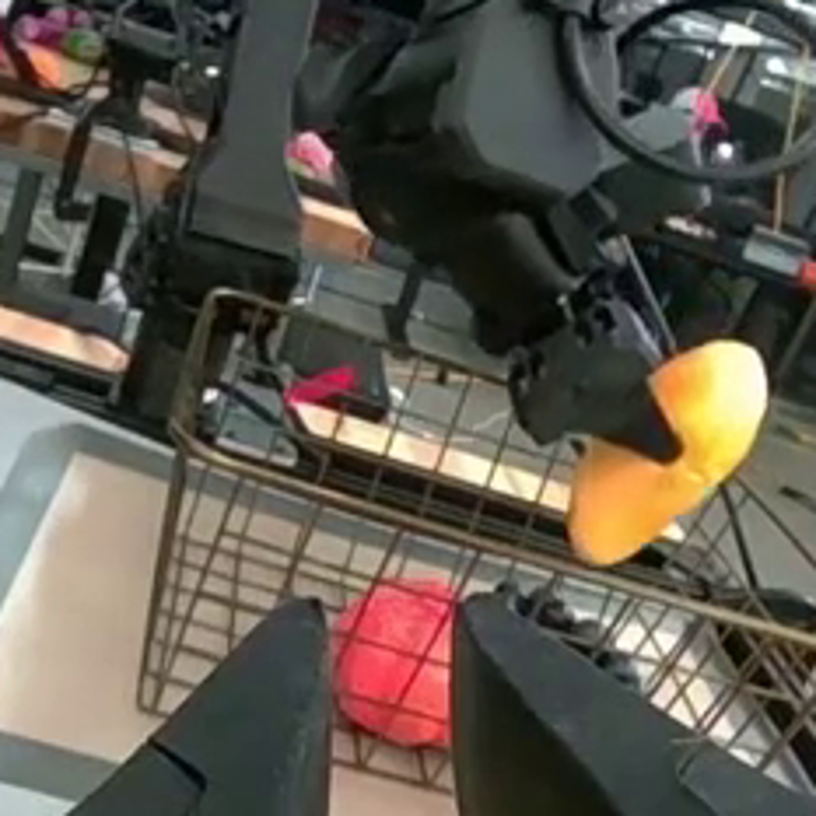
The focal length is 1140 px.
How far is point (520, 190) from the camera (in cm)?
42.6
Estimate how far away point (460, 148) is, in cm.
40.9
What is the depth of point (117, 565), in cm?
53.1
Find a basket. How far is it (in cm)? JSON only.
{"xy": [425, 488], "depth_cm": 71.3}
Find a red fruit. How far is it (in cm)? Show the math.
Pixel: (393, 632)
Endpoints: (389, 740), (395, 579)
Apparent span = sqrt((395 - 389)^2 + (740 - 579)^2) = 161 px
Real span ≈ 6.4 cm
Depth = focal length * real span / apparent span = 1140 * 6.4 / 161 = 45.3 cm
